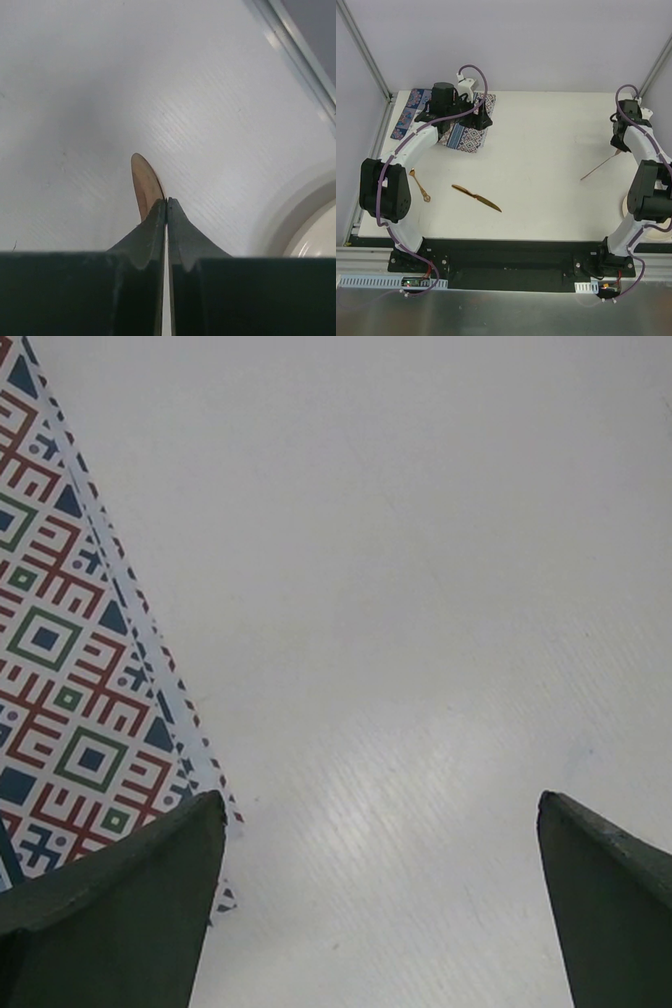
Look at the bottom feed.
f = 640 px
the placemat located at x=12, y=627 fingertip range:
0.24 metres
